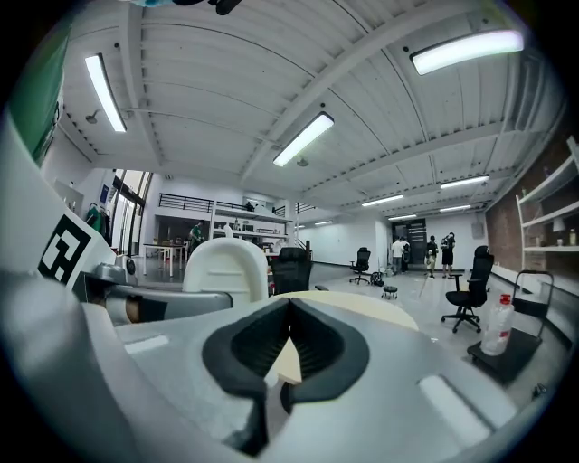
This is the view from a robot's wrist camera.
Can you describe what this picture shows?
A fisheye view past a dark gripper shows a large white-ceilinged workshop with bright strip lights, black office chairs, shelves and a few people in the background.
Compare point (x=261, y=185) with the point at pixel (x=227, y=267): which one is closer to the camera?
The point at pixel (x=227, y=267)
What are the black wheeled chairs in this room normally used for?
They are normally used for sitting at a desk or workbench.
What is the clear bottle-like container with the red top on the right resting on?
A dark flat platform cart
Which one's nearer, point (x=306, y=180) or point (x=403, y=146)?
Point (x=403, y=146)
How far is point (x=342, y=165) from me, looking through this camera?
About 258 centimeters
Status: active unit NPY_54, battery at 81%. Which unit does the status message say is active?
The active unit is NPY_54.
